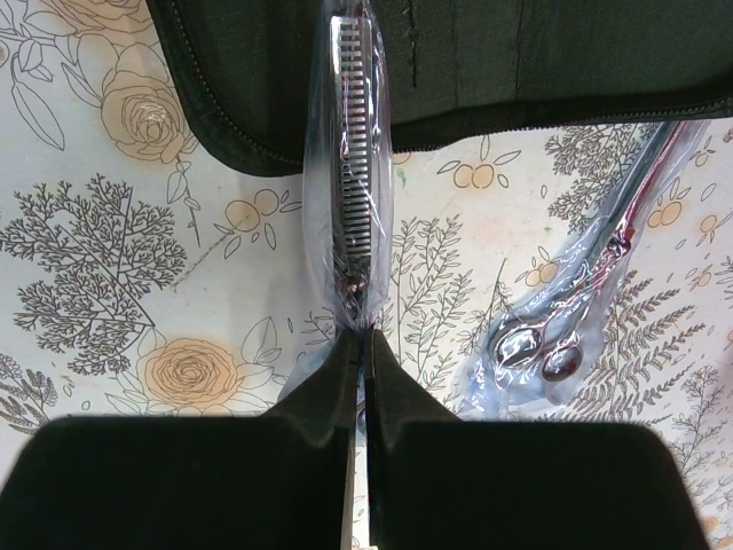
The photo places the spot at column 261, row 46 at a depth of 13.4 cm.
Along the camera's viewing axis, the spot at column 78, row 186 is 14.6 cm out.
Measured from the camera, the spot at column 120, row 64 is 13.1 cm away.
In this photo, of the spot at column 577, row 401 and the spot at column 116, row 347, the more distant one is the spot at column 577, row 401.
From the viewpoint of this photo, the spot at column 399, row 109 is 14.9 cm away.
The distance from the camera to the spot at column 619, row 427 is 3.4 cm.
